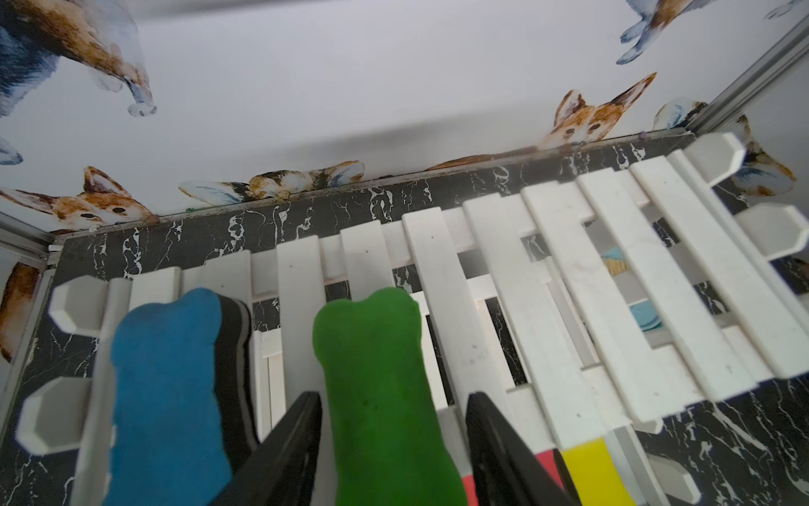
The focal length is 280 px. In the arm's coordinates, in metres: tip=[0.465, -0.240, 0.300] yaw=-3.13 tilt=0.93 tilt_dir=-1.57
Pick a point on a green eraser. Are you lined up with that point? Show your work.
Green eraser: at (376, 385)
Going straight down, the gripper lands at: (396, 407)
Gap right in the image ≈ -0.006 m
Gap up in the image ≈ 0.006 m
Image right, in the arm's axes = (cos(yaw), sin(yaw)) = (cos(-3.13), sin(-3.13)) = (-1.000, -0.012)
Image up, in the arm's axes = (-sin(yaw), cos(yaw)) = (0.012, -1.000)
Move = gap right × image right + gap up × image up = -0.006 × (-1.000, -0.012) + 0.006 × (0.012, -1.000) = (0.006, -0.006) m
Goal = tip + move = (0.465, -0.240) + (0.006, -0.006) = (0.471, -0.246) m
Length of the move = √(0.006² + (-0.006)²) = 0.008 m
Lined up (within 0.02 m)? 0.008 < 0.02, so yes
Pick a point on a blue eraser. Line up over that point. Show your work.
Blue eraser: at (166, 385)
Going straight down, the gripper lands at: (396, 407)
Gap right in the image ≈ -0.072 m
Gap up in the image ≈ 0.007 m
Image right, in the arm's axes = (cos(yaw), sin(yaw)) = (cos(-3.13), sin(-3.13)) = (-1.000, -0.012)
Image up, in the arm's axes = (-sin(yaw), cos(yaw)) = (0.012, -1.000)
Move = gap right × image right + gap up × image up = -0.072 × (-1.000, -0.012) + 0.007 × (0.012, -1.000) = (0.072, -0.006) m
Goal = tip + move = (0.465, -0.240) + (0.072, -0.006) = (0.537, -0.246) m
Length of the move = √(0.072² + (-0.006)²) = 0.072 m
Already lined up (within 0.02 m)? 0.072 ≥ 0.02, so no
